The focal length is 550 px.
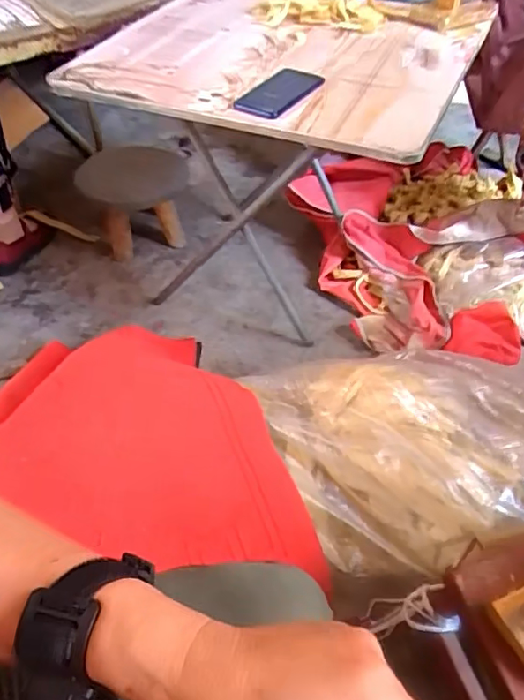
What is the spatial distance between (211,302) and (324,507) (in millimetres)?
655

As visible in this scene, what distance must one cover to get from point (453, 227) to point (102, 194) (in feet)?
2.553

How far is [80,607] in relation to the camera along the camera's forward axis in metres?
0.229

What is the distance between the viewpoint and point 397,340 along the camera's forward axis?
3.838 ft

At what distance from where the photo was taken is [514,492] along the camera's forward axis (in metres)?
0.776

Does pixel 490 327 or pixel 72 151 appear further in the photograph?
pixel 72 151

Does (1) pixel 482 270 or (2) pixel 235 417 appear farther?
(1) pixel 482 270

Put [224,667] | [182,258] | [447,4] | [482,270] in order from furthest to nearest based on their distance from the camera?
[182,258]
[482,270]
[447,4]
[224,667]

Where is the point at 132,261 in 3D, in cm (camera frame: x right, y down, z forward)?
(-31.4, -20.2, 134.3)

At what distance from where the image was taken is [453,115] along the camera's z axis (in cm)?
196.6

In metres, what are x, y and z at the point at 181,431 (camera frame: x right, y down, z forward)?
(-0.128, 0.132, 0.845)

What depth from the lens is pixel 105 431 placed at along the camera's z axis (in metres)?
0.860

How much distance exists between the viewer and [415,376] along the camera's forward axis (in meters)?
0.866

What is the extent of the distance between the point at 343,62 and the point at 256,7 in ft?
0.872

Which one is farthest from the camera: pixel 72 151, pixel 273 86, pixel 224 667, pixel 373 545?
pixel 72 151

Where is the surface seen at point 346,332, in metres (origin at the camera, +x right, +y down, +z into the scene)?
(0.182, -0.030, 1.219)

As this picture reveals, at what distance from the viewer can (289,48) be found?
1.008 m

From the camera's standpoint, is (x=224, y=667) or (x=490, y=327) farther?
(x=490, y=327)

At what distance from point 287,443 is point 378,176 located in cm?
85.2

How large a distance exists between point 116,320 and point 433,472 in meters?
0.758

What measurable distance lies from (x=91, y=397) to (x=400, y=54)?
2.601 ft

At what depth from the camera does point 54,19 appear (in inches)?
52.21

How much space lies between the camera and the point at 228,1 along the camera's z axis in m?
1.168
